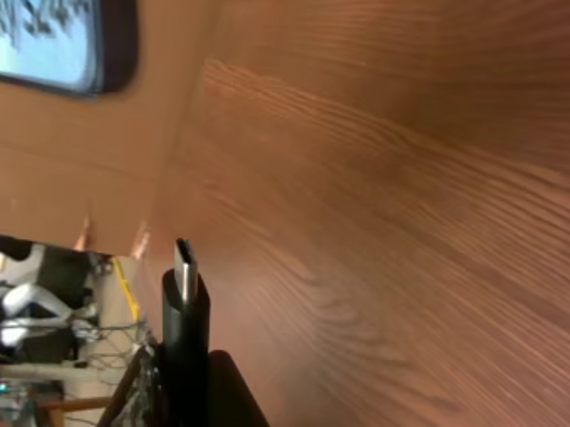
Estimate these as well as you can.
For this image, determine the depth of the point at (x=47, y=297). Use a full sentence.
Measured from the camera, the point at (x=47, y=297) is 3.427 metres away.
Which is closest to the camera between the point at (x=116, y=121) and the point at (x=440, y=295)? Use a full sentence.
The nearer to the camera, of the point at (x=116, y=121) and the point at (x=440, y=295), is the point at (x=440, y=295).
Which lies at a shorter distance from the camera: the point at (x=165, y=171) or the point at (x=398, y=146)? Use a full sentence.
Looking at the point at (x=165, y=171) and the point at (x=398, y=146), what sits nearer the lens is the point at (x=398, y=146).
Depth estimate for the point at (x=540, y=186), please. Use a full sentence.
Relative to the camera, the point at (x=540, y=186) sits at a depth of 0.372 metres.
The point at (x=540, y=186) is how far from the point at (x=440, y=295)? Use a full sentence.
The estimated distance from the point at (x=540, y=186) to the point at (x=440, y=295) is 0.104 metres.
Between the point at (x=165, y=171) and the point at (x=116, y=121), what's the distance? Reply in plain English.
Straight-line distance, the point at (x=165, y=171) to the point at (x=116, y=121): 0.125 metres.
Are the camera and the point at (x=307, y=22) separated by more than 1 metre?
nope
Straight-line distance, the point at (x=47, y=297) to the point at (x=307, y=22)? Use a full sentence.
The real-world distance between the point at (x=47, y=297) and the point at (x=307, y=22) is approximately 3.300 metres.
